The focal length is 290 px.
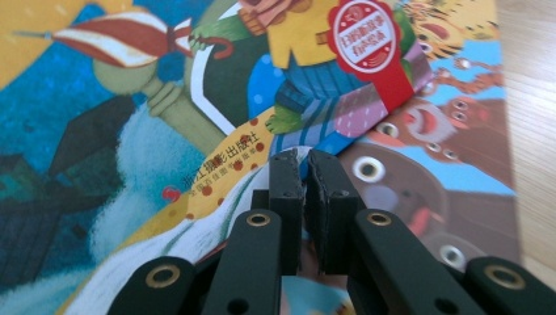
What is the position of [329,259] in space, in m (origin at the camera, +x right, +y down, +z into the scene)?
(0.014, 0.026, 0.074)

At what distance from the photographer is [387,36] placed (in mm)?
110

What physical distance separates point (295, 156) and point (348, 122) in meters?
0.03

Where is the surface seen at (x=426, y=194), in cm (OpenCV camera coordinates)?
(5.7, 1.4, 10.8)

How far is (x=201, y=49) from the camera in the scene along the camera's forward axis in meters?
0.10

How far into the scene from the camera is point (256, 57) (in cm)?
10.0

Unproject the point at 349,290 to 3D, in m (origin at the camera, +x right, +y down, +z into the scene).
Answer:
(0.019, 0.034, 0.073)

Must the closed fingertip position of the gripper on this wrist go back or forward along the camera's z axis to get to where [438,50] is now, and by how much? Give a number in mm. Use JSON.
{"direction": "forward", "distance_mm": 39}

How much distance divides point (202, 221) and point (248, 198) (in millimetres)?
16

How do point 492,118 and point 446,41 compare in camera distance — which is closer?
point 492,118

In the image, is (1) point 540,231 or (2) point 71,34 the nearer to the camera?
(2) point 71,34

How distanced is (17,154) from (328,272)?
94 mm

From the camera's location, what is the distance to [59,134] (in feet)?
0.28

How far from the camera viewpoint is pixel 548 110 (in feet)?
0.48

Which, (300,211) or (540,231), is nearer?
(300,211)

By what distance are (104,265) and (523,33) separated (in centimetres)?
25.6

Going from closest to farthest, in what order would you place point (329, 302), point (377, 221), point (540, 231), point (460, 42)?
point (377, 221)
point (329, 302)
point (540, 231)
point (460, 42)

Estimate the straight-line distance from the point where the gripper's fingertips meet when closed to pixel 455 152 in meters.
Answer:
0.07

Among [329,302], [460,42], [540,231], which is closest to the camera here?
[329,302]

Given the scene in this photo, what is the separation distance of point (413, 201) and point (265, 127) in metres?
0.06

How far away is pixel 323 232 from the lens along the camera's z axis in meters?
0.07

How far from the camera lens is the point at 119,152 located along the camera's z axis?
3.51 inches

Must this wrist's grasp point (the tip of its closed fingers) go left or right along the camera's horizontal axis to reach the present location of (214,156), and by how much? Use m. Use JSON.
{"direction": "left", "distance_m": 0.030}

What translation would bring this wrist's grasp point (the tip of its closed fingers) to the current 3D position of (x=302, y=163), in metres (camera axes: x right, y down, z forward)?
(0.000, -0.004, -0.014)

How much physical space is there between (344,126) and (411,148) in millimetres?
36

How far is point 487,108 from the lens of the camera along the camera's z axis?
0.417ft

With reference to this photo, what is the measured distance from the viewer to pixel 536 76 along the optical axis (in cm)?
16.0
